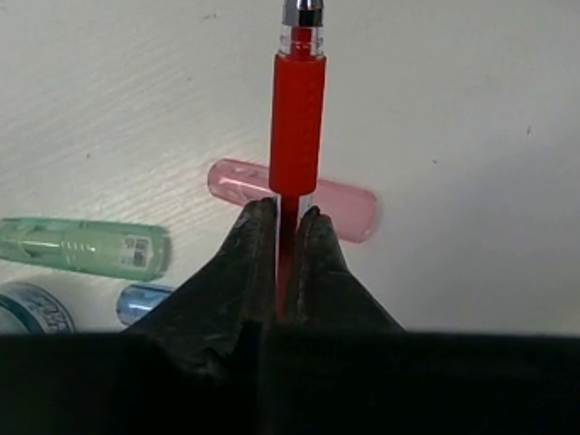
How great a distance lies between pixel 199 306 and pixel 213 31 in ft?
0.903

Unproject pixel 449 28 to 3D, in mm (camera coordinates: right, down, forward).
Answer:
(85, -100, 343)

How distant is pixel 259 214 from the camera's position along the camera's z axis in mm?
136

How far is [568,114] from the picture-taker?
343 millimetres

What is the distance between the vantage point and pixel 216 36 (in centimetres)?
34.2

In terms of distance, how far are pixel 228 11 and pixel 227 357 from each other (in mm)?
299

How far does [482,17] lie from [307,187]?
0.245 meters

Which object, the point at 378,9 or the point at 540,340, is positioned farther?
the point at 378,9

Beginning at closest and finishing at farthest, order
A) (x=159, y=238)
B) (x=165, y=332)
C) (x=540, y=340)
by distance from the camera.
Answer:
(x=540, y=340) < (x=165, y=332) < (x=159, y=238)

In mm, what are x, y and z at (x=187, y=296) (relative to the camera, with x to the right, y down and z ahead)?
(-14, 11, 95)

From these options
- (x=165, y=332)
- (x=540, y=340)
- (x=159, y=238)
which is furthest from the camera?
(x=159, y=238)

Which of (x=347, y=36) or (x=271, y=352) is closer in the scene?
(x=271, y=352)

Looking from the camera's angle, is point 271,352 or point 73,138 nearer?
point 271,352

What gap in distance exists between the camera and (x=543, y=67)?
34.3 cm

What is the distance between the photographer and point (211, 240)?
1.123 feet

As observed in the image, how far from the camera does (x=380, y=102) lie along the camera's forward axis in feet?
1.124

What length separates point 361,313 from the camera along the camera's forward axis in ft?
0.289

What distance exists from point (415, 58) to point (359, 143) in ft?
0.178

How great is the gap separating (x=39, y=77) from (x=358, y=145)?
16.7 centimetres

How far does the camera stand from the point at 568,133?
0.343m

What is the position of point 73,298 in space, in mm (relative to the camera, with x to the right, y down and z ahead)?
(-107, 39, 340)

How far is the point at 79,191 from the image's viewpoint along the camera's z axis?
0.342m

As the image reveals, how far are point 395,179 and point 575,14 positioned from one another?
133mm
